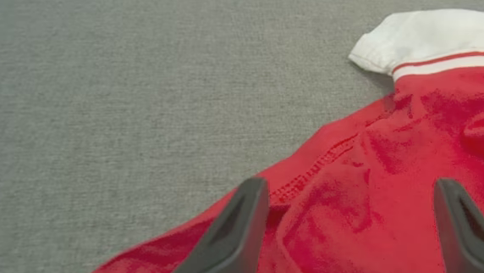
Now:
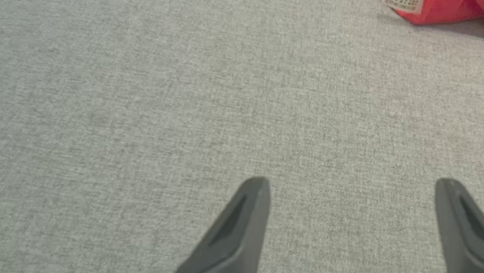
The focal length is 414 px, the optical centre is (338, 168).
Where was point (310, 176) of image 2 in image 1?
out of view
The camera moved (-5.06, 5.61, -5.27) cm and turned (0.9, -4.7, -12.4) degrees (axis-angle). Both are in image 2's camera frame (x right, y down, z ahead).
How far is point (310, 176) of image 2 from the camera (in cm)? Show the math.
Same point in image 1: out of view, so can't triangulate
Estimated depth ≈ 17.7 cm
